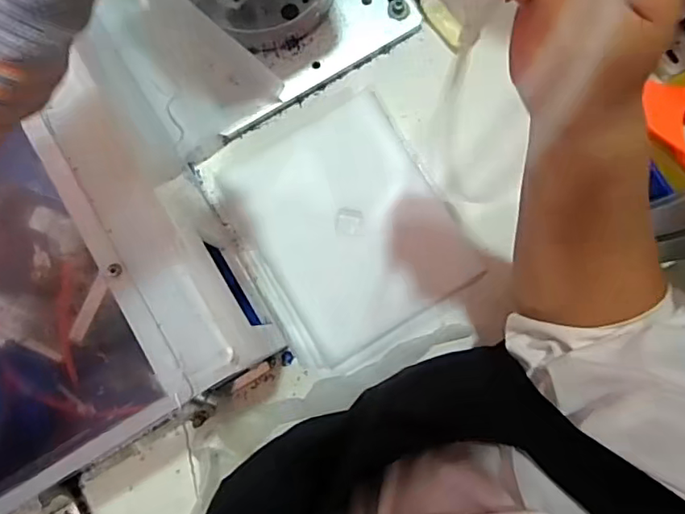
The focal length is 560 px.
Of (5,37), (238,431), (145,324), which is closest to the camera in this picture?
(5,37)

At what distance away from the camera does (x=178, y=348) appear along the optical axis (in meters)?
0.289

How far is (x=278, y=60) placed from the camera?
49.2cm

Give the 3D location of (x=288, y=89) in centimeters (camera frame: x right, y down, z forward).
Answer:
(-4.8, -15.0, 49.1)

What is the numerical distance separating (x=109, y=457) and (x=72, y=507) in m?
0.044

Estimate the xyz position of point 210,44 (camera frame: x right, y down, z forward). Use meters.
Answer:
(-0.117, -0.189, 0.489)

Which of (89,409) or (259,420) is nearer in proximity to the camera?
(89,409)

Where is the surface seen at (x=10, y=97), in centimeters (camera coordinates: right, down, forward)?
(-8.7, -4.2, 14.6)

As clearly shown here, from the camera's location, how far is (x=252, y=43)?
491mm

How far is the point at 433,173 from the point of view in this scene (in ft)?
1.593

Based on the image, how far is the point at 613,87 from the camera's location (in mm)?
191

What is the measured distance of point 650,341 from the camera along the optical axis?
1.016ft

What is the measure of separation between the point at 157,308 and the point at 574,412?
0.780 feet

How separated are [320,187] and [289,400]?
7.15 inches

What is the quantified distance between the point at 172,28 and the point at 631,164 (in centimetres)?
40.1

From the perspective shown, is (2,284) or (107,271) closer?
(107,271)

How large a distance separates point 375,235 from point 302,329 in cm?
10.2

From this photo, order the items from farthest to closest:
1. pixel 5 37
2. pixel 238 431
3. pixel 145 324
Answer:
pixel 238 431 > pixel 145 324 > pixel 5 37

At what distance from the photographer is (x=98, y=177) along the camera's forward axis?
302 millimetres

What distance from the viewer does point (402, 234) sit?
0.474 metres

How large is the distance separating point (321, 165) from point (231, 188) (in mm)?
81

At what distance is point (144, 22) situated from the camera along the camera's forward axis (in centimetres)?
48.0

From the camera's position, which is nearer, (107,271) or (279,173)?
(107,271)
